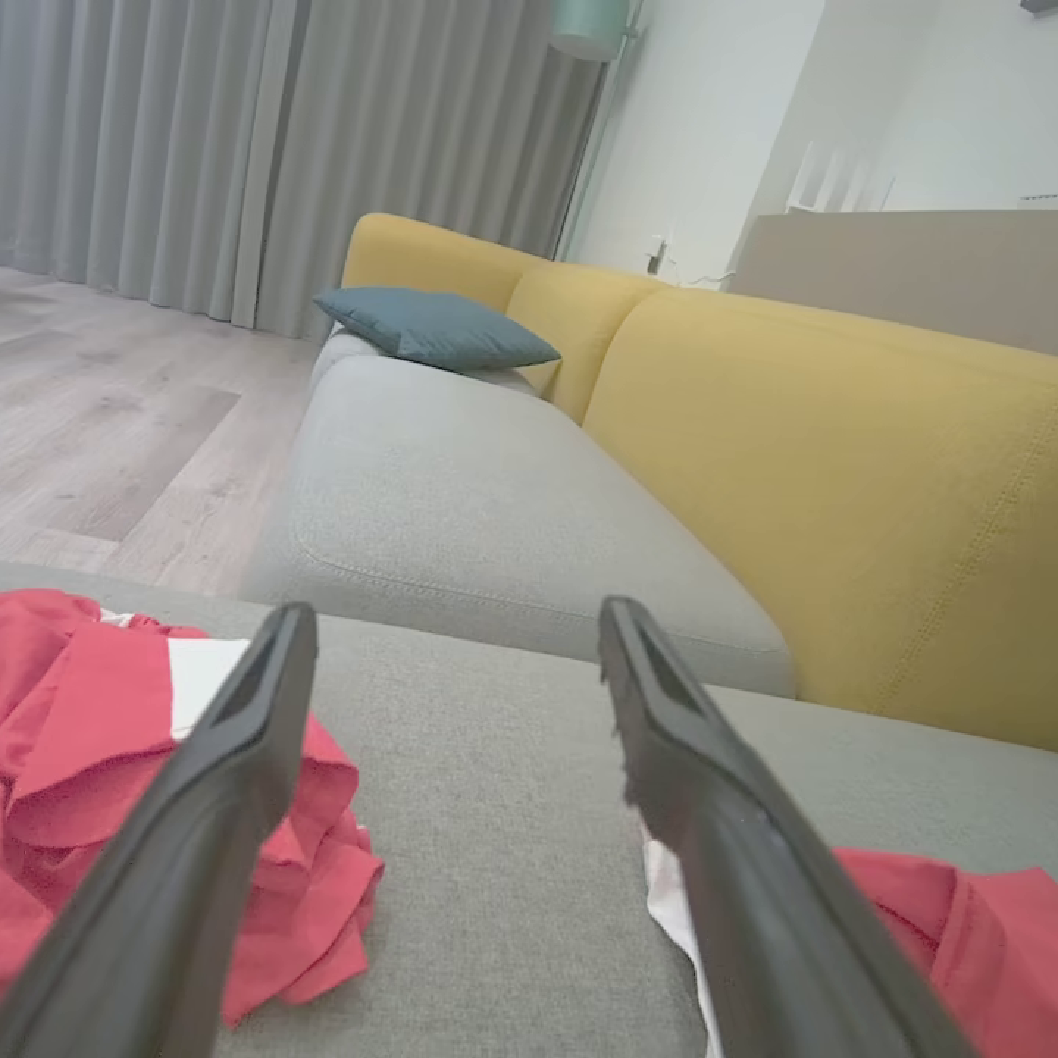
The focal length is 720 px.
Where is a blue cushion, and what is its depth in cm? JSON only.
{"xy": [437, 325], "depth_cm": 169.8}
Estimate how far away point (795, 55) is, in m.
1.67
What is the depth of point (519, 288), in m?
2.65
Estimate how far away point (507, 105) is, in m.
3.31
